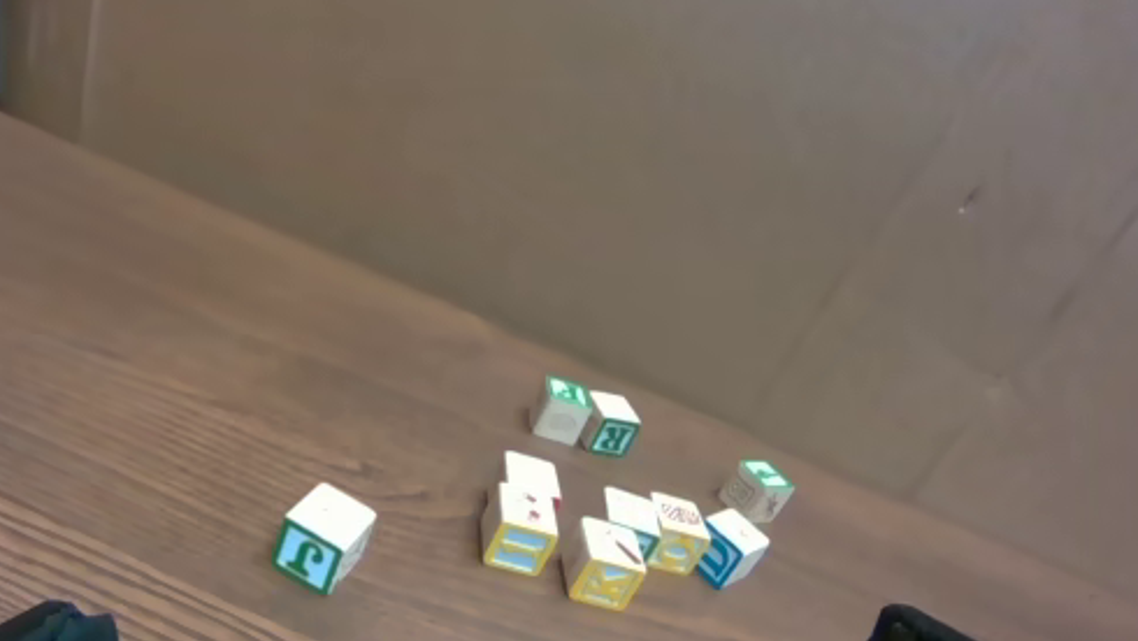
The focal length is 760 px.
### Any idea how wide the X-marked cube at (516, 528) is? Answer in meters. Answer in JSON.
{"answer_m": 0.038}

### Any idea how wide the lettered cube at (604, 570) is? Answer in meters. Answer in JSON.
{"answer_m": 0.041}

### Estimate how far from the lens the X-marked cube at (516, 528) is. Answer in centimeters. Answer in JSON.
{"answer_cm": 36.1}

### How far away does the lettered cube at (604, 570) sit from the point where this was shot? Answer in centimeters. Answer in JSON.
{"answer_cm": 36.5}

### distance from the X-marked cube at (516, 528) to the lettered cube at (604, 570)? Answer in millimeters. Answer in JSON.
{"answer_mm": 48}

